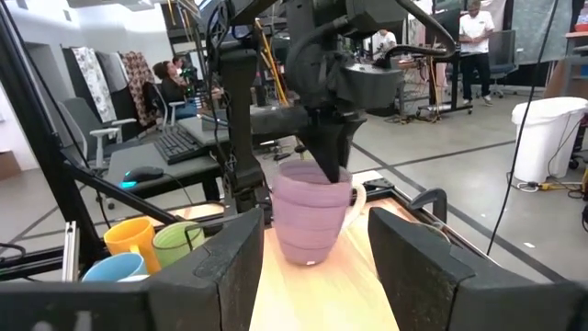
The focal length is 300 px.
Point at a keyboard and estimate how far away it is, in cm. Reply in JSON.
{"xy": [179, 142], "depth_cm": 122.8}
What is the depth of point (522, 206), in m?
2.11
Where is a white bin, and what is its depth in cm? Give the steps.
Pixel: (542, 133)
Opposite edges: (536, 181), (562, 97)
Size in pixels = √((562 - 536)² + (181 - 97)²) = 88 px
True size ≈ 68.6 cm
Depth = focal length × true size / size in pixels = 300 × 68.6 / 88 = 233.9 cm
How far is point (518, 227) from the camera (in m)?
1.91
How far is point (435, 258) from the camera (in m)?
0.07
